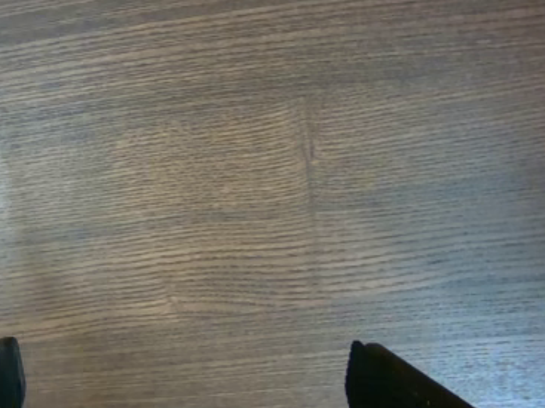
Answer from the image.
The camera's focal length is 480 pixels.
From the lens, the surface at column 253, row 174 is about 9.3 inches away.
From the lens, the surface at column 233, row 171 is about 9.3 inches away.
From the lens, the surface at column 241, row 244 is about 9.5 inches away.
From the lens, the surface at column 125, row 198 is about 9.1 inches away.
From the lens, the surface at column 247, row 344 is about 9.8 inches away.
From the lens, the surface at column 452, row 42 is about 9.3 inches away.
